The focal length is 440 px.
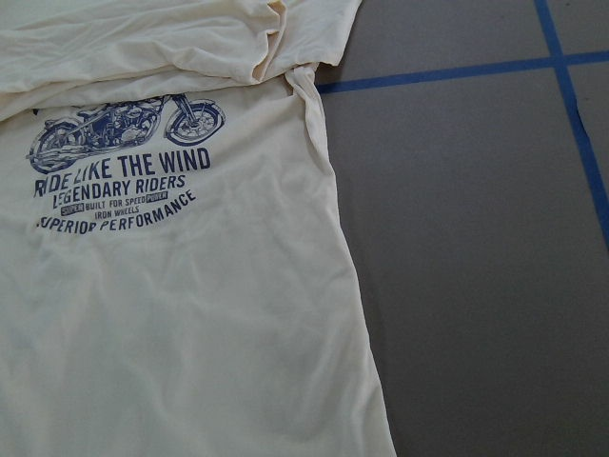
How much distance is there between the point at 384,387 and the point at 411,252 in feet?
0.302

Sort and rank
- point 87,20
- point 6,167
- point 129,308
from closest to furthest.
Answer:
point 129,308
point 6,167
point 87,20

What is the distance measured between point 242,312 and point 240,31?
10.09 inches

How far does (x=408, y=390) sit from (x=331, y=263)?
0.097 m

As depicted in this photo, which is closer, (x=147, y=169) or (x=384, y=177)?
(x=384, y=177)

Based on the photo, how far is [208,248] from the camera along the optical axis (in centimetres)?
32.7

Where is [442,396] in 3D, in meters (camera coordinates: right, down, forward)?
(0.085, 0.106, 0.276)

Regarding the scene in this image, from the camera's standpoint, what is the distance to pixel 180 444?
0.916ft

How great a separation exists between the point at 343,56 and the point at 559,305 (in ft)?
0.837

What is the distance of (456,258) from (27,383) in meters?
0.310

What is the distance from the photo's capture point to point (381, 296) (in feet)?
0.991

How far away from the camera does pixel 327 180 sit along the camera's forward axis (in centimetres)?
33.3

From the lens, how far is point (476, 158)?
1.078 feet

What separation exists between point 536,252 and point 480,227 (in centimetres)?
4.0

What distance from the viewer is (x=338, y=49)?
355mm

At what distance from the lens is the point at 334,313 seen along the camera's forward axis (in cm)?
29.6

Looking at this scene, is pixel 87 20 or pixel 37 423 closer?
pixel 37 423

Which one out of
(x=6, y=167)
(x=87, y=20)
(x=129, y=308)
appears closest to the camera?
(x=129, y=308)

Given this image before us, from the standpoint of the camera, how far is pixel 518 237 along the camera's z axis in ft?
0.998

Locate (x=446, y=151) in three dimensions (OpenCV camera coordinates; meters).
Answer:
(0.107, -0.057, 0.334)

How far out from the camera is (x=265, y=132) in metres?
0.355

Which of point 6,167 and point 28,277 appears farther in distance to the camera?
point 6,167

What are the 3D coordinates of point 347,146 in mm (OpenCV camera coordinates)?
(33, -64, 347)
